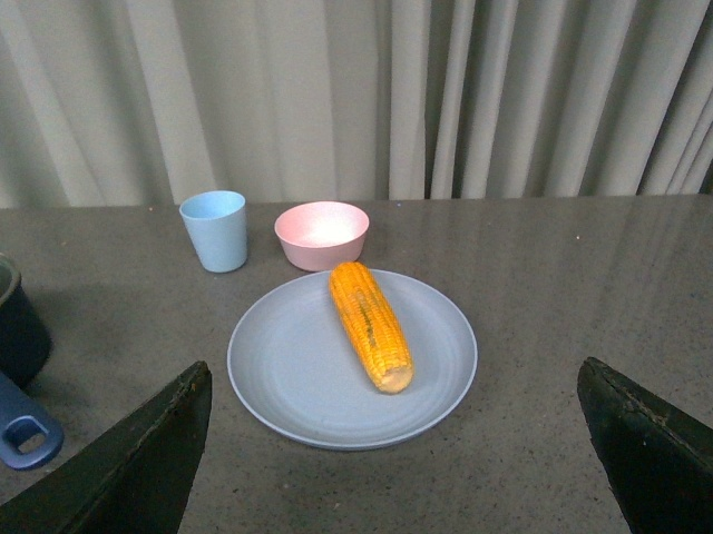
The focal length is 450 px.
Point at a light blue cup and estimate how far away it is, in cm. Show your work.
Position in the image: (214, 247)
Opposite edges: (212, 192), (215, 272)
Apparent span = √((215 − 212)² + (272 − 192)²) = 80 px
Real span ≈ 10.0 cm
Distance from the camera = focal length × real span ÷ apparent span = 450 × 10.0 ÷ 80 = 56.2 cm
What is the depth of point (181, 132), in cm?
64.3
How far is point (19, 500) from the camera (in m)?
0.06
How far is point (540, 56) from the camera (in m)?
0.59
